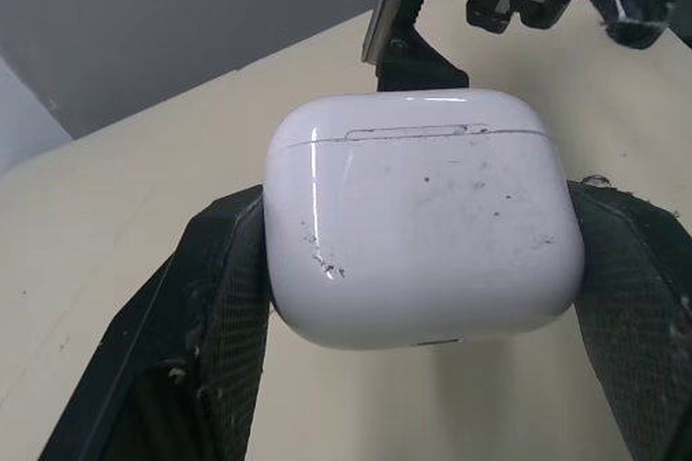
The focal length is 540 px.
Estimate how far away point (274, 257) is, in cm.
8.2
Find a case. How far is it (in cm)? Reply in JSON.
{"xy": [426, 219], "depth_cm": 8.1}
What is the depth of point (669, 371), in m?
0.064
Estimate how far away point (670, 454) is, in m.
0.064
